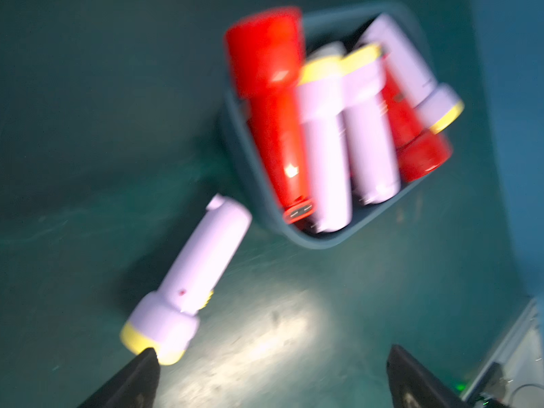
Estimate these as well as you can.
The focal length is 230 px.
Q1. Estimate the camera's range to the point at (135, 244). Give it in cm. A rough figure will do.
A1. 19 centimeters

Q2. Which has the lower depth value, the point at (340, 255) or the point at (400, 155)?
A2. the point at (400, 155)

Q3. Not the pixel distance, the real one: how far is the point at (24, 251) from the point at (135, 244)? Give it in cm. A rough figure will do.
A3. 7 centimeters

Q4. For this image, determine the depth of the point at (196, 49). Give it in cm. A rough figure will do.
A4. 22 centimeters

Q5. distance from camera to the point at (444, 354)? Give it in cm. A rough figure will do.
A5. 37 centimeters

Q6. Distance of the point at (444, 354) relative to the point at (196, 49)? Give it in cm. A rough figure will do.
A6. 54 centimeters

